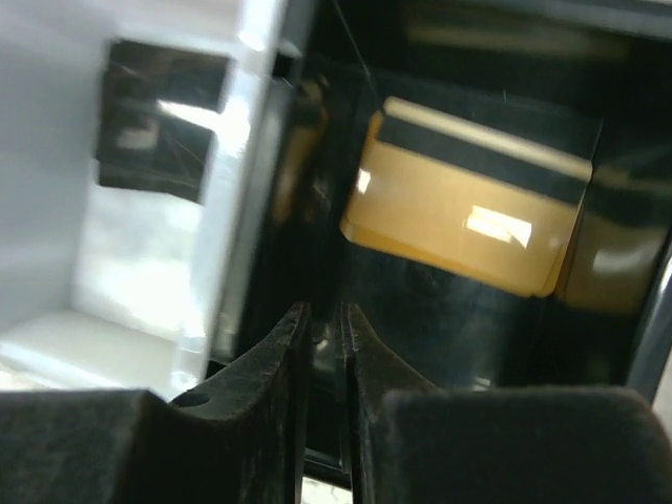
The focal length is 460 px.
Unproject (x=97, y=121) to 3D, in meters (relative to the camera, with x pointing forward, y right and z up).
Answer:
(0.216, -0.113, 0.062)

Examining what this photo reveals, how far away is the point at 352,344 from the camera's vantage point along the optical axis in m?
0.103

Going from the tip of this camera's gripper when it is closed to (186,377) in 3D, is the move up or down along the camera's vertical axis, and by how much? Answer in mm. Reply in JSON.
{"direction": "down", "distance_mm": 18}

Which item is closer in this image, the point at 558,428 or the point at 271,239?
the point at 558,428

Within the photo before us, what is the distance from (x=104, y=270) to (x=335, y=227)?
118mm

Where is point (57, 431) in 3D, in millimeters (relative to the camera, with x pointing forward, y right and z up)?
(32, -20, -13)

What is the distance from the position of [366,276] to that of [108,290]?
0.129 metres

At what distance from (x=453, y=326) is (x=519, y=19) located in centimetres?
12.0

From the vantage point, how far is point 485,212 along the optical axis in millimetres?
183

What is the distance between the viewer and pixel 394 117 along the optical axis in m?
0.188

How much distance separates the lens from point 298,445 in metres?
0.098

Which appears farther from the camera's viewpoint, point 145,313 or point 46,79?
point 145,313

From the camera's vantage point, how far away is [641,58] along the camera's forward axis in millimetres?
117

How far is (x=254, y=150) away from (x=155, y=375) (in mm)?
120

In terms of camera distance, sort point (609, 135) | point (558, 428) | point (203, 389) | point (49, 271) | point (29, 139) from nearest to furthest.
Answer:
point (558, 428)
point (203, 389)
point (609, 135)
point (29, 139)
point (49, 271)

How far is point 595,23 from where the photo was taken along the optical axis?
106 millimetres

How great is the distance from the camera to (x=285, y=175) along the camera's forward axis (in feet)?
0.436

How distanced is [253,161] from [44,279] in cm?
14.6

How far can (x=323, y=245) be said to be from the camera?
192 millimetres

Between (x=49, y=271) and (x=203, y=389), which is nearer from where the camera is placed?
(x=203, y=389)

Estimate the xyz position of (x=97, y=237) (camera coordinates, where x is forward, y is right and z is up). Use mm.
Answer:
(224, -117, 7)

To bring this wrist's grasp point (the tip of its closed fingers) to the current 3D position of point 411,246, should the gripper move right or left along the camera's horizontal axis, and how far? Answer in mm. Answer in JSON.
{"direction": "right", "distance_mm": 35}

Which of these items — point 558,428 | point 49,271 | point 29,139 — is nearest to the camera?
point 558,428

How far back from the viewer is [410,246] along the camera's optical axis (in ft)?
0.627

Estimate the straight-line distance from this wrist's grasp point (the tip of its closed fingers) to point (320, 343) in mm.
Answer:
56

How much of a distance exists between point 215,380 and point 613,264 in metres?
0.122

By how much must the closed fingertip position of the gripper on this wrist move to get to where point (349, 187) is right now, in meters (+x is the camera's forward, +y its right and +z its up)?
(0.046, 0.009, 0.047)
